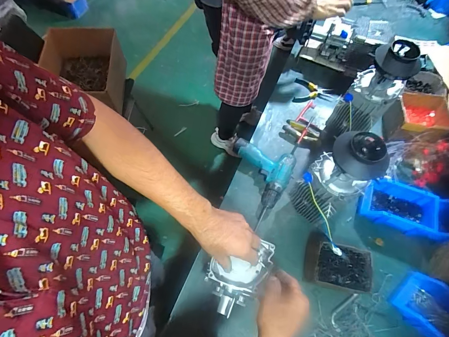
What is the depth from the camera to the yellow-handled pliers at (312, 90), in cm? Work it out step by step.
Edge pixels: (292, 101), (333, 90)
True size parallel to the image plane ≈ 15.9 cm
Size in the image = √((333 − 292)² + (101 − 90)²) = 42 px
Focal length ≈ 260 px
Distance = focal length × true size ÷ size in the image = 260 × 15.9 ÷ 42 = 98.4 cm
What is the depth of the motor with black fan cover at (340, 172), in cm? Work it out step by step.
Edge pixels: (294, 208), (382, 138)
True size parallel to the image plane ≈ 27.5 cm
Size in the image = √((382 − 294)² + (208 − 138)²) = 112 px
Distance = focal length × true size ÷ size in the image = 260 × 27.5 ÷ 112 = 63.8 cm
